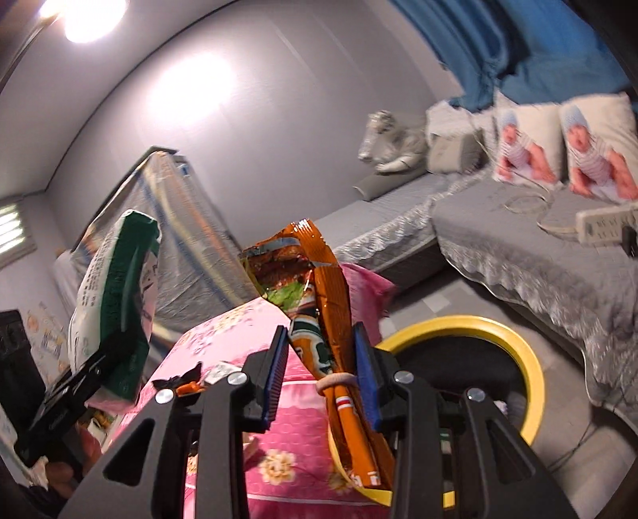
Input: Identify the one closer to the camera: the orange snack bag at (x=327, y=319) or the surface at (x=472, y=216).
Output: The orange snack bag at (x=327, y=319).
Input: Which sits further from the lens, the surface at (x=112, y=239) or the surface at (x=378, y=214)?
Output: The surface at (x=378, y=214).
Input: How far would I have to move to get from the yellow-rimmed bin at (x=518, y=343) to the orange snack bag at (x=327, y=319) in a straight line, in metres?
Output: About 0.275 m.
Input: What's the range from the camera to the surface at (x=183, y=282), in metres?
Output: About 1.624 m.
Input: Guess how far the yellow-rimmed bin at (x=518, y=343) is from the lens. (Unit: metres)
Output: About 0.220 m.
Input: whats closer to the camera the surface at (x=192, y=375) or the surface at (x=238, y=95)
Output: The surface at (x=192, y=375).
Input: Looking at this photo, what's the depth of the surface at (x=463, y=283), in metres?
Output: About 1.132 m.
